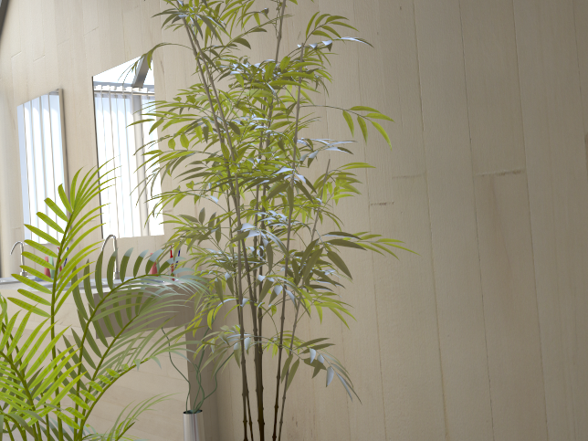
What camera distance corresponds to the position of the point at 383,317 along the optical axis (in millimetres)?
2674

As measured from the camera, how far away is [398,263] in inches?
103

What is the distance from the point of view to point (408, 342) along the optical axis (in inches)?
102

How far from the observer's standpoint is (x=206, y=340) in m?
3.47

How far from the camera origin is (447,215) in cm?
244

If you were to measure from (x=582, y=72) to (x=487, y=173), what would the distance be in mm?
399

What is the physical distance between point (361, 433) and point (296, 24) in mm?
1474

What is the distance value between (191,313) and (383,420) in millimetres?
1068

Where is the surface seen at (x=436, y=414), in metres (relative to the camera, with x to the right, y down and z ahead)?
(0.44, 0.60, 2.52)

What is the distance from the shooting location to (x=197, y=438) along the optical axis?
314 centimetres

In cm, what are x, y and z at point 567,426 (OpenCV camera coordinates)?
(73, 55, 216)

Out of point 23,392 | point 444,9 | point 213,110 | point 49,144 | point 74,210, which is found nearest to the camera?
point 74,210

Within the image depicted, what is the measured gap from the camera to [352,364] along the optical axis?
280cm

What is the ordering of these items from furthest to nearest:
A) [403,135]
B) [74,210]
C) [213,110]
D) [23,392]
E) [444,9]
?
[403,135] > [444,9] > [213,110] > [23,392] > [74,210]

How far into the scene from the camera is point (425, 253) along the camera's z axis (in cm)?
252

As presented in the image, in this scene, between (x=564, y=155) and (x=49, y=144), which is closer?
(x=564, y=155)

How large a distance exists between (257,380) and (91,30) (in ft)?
8.47

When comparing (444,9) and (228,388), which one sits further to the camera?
(228,388)

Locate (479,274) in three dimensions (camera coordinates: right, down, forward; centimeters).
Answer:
(54, 16, 236)

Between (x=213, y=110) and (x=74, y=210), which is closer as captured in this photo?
(x=74, y=210)

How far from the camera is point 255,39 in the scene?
3.15 m

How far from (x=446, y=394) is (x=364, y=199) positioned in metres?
0.69

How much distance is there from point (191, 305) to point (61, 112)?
1739 mm
